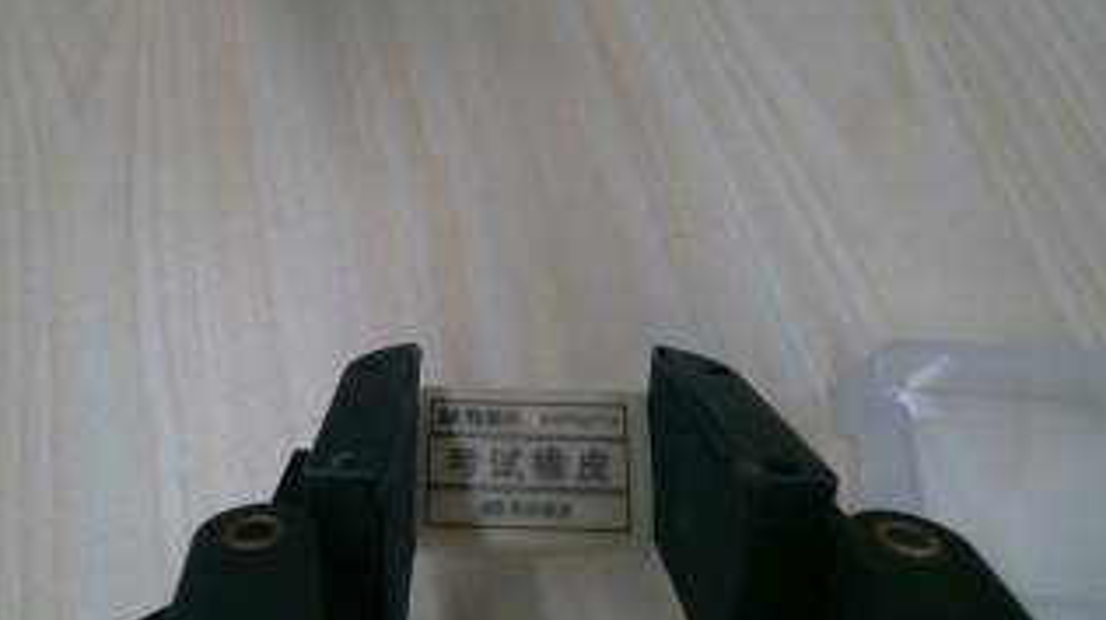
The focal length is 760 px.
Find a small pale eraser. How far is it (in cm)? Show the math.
Location: (533, 457)
Endpoints: (535, 394), (535, 551)
Size in pixels = 551 - 394 = 157 px
Actual size ~ 2.0 cm
Depth = focal length * actual size / size in pixels = 760 * 2.0 / 157 = 9.7 cm
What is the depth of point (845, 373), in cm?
15.0
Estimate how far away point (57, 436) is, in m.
0.146
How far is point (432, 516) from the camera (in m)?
0.095
